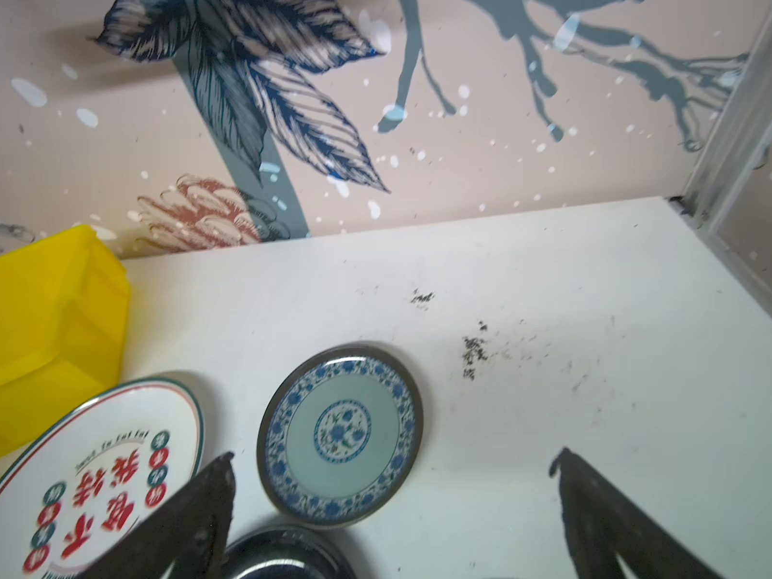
> Distance, please: fingertips to the plate located at [339, 435]. Use m.
0.223
